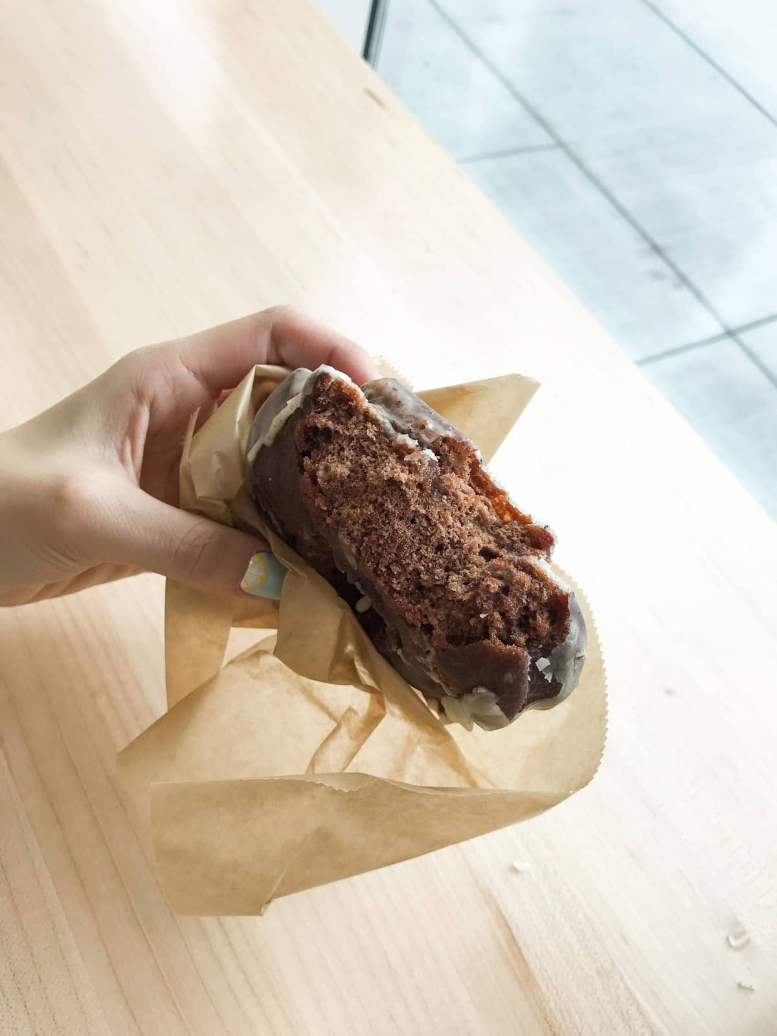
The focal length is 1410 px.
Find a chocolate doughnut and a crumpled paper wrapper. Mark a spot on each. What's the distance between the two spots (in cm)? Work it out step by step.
Chocolate doughnut: pixel (417, 544), depth ≈ 29.8 cm
Crumpled paper wrapper: pixel (326, 715), depth ≈ 34.6 cm
Difference across the image ≈ 4.8 cm
Depth difference = 34.6 − 29.8 = 4.8 cm
Total distance = √(difference across the image² + depth difference²) = √(4.8² + 4.8²) = 6.8 cm
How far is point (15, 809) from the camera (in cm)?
33.1
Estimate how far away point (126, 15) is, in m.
0.515
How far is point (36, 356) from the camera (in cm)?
41.1
